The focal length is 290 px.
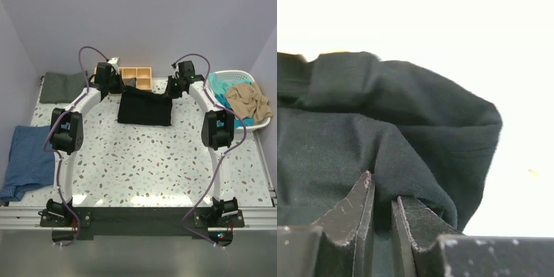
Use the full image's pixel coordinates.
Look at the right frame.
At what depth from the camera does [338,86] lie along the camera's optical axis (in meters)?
0.16

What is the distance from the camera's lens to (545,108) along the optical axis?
0.17 metres

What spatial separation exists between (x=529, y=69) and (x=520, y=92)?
0.042 feet

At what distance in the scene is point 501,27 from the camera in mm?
163

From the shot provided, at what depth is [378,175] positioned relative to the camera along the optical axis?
123 mm

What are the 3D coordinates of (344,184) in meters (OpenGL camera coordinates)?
(-0.036, -0.023, -0.143)

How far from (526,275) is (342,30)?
0.18 metres

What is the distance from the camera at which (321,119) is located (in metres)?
0.15

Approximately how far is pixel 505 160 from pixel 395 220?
0.10m

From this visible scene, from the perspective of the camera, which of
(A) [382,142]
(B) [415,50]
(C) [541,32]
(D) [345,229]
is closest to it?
(D) [345,229]

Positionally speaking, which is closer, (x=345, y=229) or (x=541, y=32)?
(x=345, y=229)

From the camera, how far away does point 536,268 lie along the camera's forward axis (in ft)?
0.11

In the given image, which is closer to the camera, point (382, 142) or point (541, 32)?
point (382, 142)

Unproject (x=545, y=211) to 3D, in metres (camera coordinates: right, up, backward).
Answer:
(0.076, -0.043, -0.179)

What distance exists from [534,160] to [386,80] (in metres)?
0.10

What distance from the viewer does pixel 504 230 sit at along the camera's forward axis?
19.0 centimetres

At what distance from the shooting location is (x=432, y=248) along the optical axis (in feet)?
0.14
